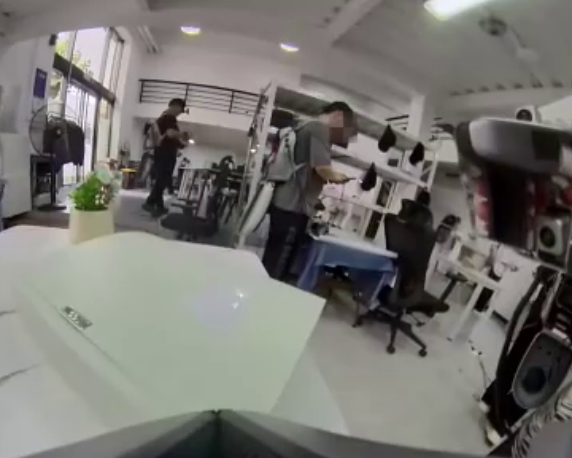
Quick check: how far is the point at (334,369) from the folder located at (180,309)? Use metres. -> 1.49
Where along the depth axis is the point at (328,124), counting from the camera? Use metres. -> 1.74
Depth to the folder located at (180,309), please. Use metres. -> 0.19
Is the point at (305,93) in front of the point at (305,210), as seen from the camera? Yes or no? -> no
